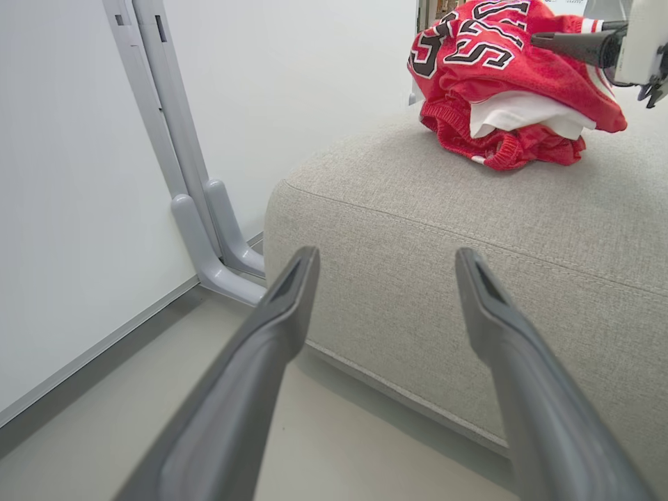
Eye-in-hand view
Operator: In terms of distance to the camera, which is greater: the white wall @ (37, 174) or the grey post @ (199, 208)?
Robot: The grey post
Operator: What distance separates the clothing @ (509, 91) from the camera? I need it in inches. Roughly is fine.
Robot: 11 inches
Operator: Guess how far the point at (339, 344) is from the lens. I need it in inches. Roughly is fine.
Robot: 17 inches
Operator: Tell me the distance between the camera and the point at (373, 426). I need it in inches. Roughly is fine.
Robot: 19 inches
Operator: What's the depth of the point at (110, 213) in this frame? I need it in inches. Roughly is fine.
Robot: 21 inches
Operator: Which one is more in the foreground, the point at (381, 104) or the point at (656, 327)?
Robot: The point at (656, 327)
Operator: Of the two, the point at (40, 305) and the point at (124, 342), which is closest to the camera?
Robot: The point at (40, 305)
Operator: How far is the clothing @ (509, 91) away from the white wall @ (37, 174)? I need it in inches. Roughly is fine.
Robot: 22 inches
